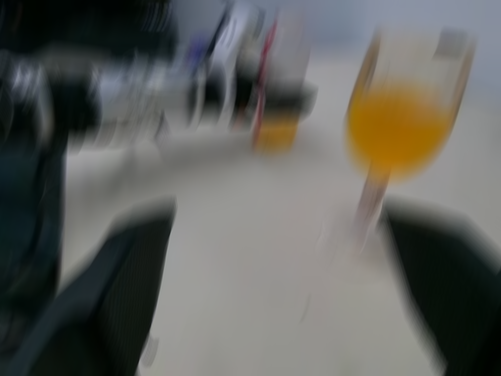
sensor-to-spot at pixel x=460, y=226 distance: 0.08 m
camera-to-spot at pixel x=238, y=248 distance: 0.28 m
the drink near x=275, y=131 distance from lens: 0.41 m
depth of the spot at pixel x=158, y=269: 0.09 m
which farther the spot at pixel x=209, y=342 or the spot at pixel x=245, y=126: The spot at pixel x=245, y=126
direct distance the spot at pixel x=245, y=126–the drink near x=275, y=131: 0.08 m
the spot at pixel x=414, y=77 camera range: 0.18 m
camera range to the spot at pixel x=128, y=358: 0.07 m
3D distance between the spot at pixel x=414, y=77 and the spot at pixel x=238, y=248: 0.19 m
